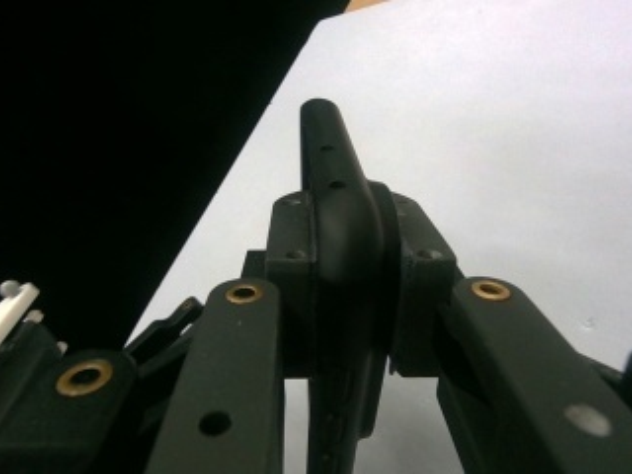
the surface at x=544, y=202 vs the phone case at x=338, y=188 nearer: The phone case at x=338, y=188
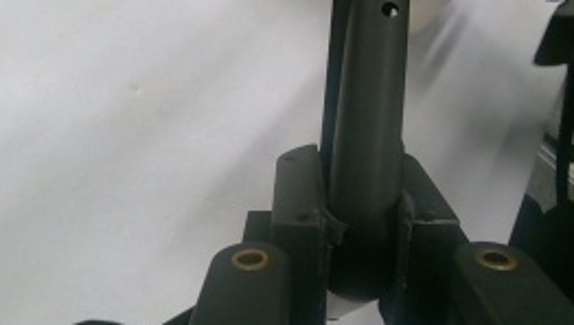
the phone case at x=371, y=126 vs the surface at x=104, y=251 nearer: The phone case at x=371, y=126
